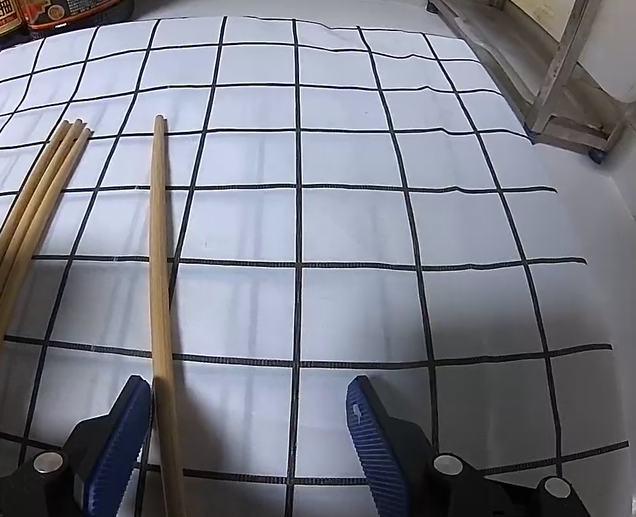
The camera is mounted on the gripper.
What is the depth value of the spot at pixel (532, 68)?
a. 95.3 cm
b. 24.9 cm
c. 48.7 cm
b
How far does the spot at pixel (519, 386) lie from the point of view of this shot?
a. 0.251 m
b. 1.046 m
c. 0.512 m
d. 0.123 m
d
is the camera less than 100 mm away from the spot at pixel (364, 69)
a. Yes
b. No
b
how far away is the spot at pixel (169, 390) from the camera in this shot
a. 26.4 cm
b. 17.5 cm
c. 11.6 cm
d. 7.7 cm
c
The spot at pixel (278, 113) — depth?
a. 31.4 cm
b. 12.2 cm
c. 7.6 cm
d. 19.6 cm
d
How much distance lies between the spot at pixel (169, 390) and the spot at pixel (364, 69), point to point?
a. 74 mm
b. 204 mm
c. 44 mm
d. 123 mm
b
